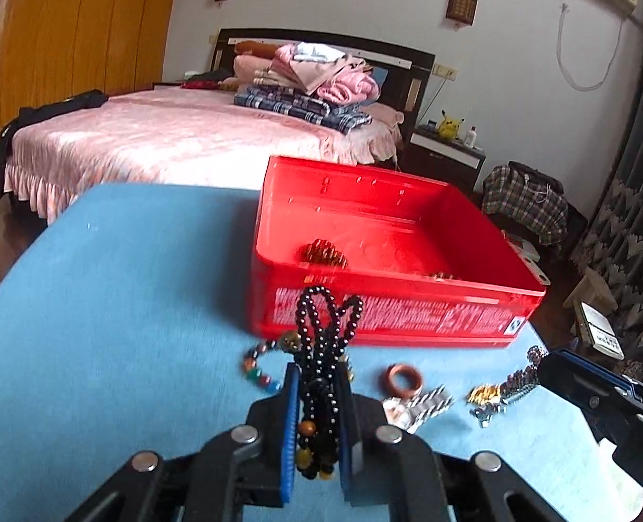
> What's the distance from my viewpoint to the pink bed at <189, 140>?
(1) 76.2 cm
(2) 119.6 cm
(1)
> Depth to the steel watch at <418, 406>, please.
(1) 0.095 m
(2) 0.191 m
(2)
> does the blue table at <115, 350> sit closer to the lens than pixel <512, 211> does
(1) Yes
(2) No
(1)
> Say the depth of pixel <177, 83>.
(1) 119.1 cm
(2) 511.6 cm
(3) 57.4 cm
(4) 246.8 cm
(4)
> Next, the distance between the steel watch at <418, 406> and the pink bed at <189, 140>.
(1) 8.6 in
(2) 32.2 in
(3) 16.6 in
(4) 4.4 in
(2)
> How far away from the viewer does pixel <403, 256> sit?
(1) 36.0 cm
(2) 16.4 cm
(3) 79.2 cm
(1)
